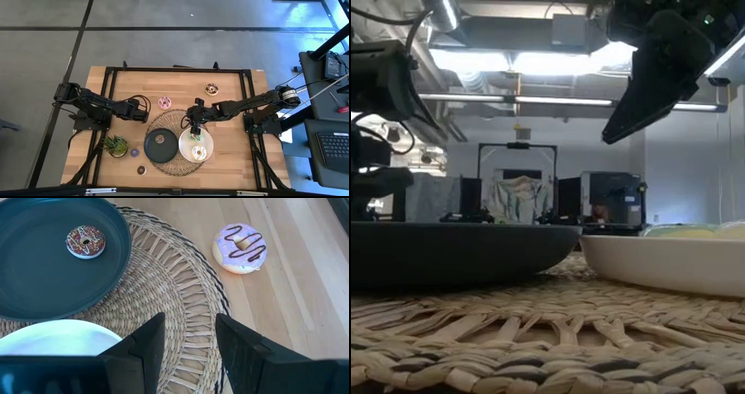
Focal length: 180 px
To center the mini donut at [86, 241] on the tool axis, the gripper moves 0.129 metres left and 0.040 metres up.
Depth-wise, along the approach, the mini donut at [86, 241] lies in front of the fingers by 0.150 metres.
To line up with the black plate at [32, 280], the gripper must shift left.
For the fingertips to be even with the black plate at [32, 280], the arm must advance 0.120 metres.
